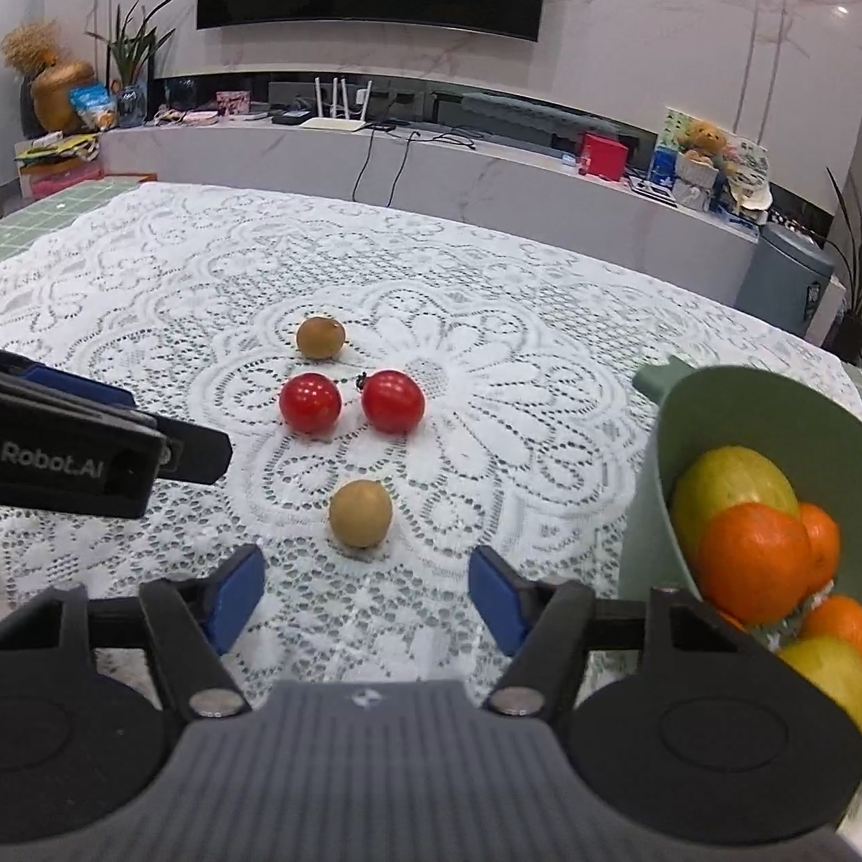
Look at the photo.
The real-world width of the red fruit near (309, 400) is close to 3.0 centimeters.
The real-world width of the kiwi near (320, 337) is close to 2.9 centimeters.
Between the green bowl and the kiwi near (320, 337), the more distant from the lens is the kiwi.
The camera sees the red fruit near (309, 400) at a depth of 24.2 centimeters.
